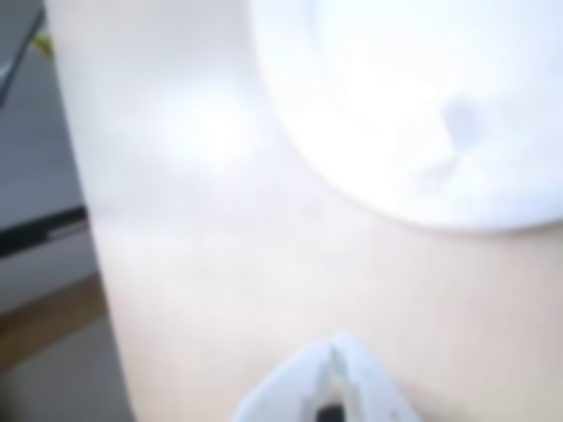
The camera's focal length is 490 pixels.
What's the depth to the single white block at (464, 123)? 18.7 centimeters or so.
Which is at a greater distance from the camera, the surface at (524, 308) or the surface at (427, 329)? Probably the surface at (427, 329).
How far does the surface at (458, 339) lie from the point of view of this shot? The depth is 22.0 centimeters.
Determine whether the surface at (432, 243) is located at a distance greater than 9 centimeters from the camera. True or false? true
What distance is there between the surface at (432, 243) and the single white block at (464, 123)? ~5.8 centimeters
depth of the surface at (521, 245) Approximately 19.1 centimeters.
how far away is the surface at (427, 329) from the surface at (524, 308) Just about 5.3 centimeters.
